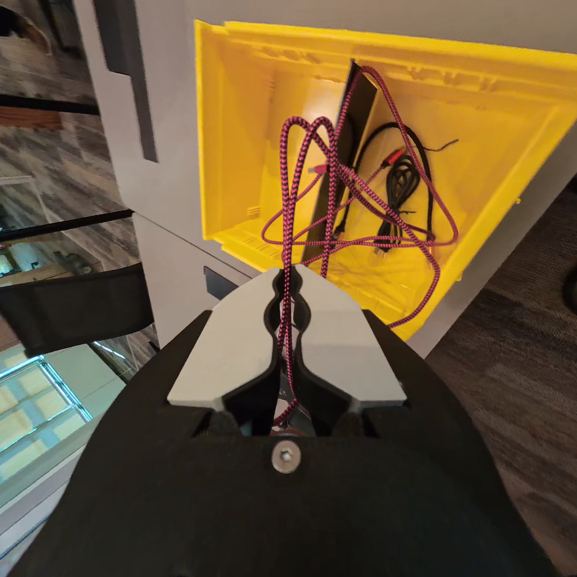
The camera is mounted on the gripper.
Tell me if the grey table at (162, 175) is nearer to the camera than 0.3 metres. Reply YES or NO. NO
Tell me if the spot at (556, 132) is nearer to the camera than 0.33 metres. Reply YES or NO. YES
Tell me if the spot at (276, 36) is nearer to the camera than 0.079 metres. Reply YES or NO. NO
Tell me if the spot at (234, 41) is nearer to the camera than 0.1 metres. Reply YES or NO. NO
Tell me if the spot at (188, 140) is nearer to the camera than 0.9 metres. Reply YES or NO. YES
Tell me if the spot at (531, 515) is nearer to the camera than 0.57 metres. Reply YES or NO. NO
